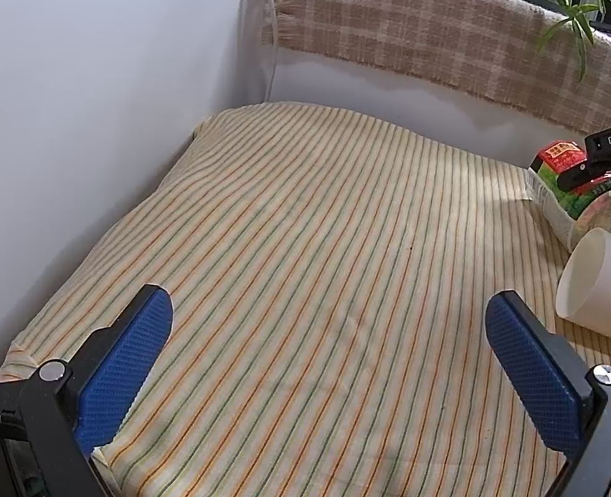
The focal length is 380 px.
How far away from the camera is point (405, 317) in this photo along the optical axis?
0.804ft

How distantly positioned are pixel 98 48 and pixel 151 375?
0.242 metres

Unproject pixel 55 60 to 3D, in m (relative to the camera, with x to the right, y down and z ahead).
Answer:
(-0.183, -0.124, 0.207)

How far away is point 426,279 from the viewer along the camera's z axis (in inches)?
10.66

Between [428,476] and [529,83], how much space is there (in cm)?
43.1

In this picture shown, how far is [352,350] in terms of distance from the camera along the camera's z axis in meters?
0.224

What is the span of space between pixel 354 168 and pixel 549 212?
0.648 ft

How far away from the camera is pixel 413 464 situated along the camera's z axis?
17.5cm

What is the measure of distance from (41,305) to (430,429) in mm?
312

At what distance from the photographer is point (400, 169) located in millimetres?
377

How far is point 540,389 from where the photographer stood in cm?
7.4

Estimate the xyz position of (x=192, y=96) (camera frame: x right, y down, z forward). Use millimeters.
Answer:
(-130, -168, 397)

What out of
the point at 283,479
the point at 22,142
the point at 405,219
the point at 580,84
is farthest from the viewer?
the point at 580,84

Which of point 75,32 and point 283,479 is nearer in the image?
point 283,479

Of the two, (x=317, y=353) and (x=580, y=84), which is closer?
(x=317, y=353)

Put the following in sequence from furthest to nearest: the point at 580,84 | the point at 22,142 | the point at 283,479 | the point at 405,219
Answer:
the point at 580,84, the point at 405,219, the point at 22,142, the point at 283,479

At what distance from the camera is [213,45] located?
39.4 centimetres

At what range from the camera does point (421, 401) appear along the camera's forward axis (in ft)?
0.665

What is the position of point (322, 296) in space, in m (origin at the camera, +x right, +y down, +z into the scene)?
(0.011, 0.031, 0.250)

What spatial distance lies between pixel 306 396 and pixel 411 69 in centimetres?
39.5

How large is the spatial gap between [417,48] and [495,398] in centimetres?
38.6

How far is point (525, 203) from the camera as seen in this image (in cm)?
36.1
